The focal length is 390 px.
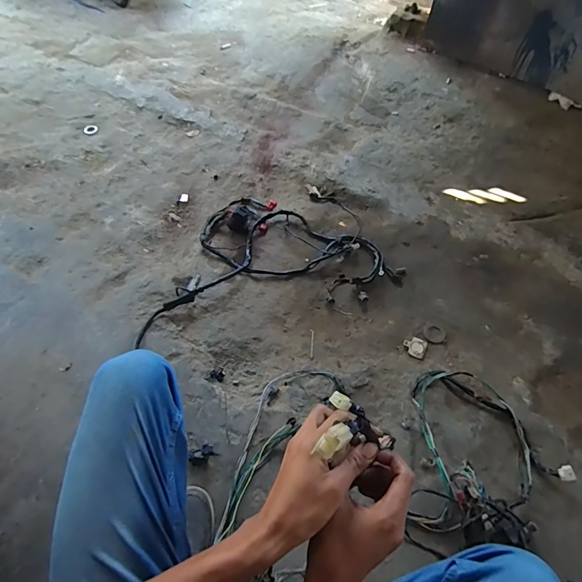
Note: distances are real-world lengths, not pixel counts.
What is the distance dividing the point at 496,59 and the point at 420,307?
1.15 meters

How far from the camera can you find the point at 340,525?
1.274ft

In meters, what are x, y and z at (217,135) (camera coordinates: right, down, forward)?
(-0.253, -0.533, 1.346)

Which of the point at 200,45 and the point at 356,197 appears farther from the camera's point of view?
the point at 200,45

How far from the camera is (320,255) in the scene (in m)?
1.07

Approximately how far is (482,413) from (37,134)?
1583 millimetres

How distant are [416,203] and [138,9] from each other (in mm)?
1658

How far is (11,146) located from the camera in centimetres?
130.0

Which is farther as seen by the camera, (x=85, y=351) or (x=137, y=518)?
(x=85, y=351)

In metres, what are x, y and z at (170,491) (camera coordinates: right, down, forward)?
(-0.155, 0.259, 0.505)

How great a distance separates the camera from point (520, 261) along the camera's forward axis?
42.48 inches

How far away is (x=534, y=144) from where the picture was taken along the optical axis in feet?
4.38

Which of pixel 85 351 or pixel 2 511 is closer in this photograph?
pixel 2 511

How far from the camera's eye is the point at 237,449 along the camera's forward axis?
2.639 feet

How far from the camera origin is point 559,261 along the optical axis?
1098 mm

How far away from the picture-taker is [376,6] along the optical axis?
1899 millimetres

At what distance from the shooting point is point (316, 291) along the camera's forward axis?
1.04m

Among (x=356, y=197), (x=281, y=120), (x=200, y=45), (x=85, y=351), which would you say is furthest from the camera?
(x=200, y=45)

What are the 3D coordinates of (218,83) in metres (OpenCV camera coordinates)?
(-0.288, -0.824, 1.556)

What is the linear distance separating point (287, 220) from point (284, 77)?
0.80m

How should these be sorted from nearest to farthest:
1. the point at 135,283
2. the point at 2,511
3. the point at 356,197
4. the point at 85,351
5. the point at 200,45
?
the point at 2,511
the point at 85,351
the point at 135,283
the point at 356,197
the point at 200,45

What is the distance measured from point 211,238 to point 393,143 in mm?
721

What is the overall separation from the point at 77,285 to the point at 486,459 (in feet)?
3.46
